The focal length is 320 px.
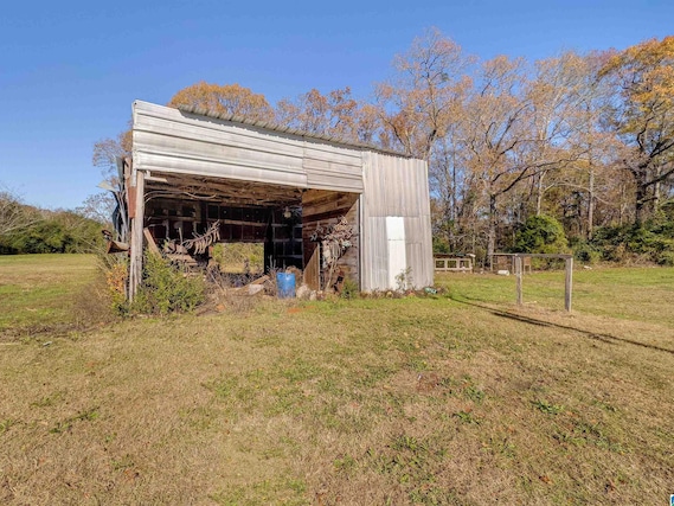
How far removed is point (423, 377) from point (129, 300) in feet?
17.6

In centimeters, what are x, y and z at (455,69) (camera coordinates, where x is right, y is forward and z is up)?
(643, 1791, 1008)

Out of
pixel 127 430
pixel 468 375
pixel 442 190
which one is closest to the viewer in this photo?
pixel 127 430

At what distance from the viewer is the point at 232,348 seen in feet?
14.1

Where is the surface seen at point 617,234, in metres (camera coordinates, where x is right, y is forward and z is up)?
(15.88, 19.06, 1.08)

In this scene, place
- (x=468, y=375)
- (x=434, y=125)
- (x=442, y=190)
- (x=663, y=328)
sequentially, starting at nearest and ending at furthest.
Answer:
(x=468, y=375) < (x=663, y=328) < (x=434, y=125) < (x=442, y=190)

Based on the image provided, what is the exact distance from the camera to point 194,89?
21.3 meters

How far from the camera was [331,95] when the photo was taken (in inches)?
895

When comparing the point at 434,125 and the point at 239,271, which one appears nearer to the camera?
the point at 239,271

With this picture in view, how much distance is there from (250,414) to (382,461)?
3.81 ft

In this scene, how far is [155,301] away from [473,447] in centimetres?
570

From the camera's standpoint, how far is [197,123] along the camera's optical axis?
20.0 feet

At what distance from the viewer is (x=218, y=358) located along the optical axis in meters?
3.93

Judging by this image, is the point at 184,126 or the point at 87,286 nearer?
the point at 184,126

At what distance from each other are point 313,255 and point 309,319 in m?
3.54

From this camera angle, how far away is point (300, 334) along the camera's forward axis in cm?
503

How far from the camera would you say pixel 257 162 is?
6.90 metres

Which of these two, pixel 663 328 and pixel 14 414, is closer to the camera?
pixel 14 414

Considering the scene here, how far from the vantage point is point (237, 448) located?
221cm

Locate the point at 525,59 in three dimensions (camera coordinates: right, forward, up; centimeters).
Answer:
(999, 1763, 1031)

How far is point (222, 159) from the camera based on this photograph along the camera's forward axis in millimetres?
6414

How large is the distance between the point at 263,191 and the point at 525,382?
779 centimetres

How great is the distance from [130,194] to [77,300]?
11.3ft
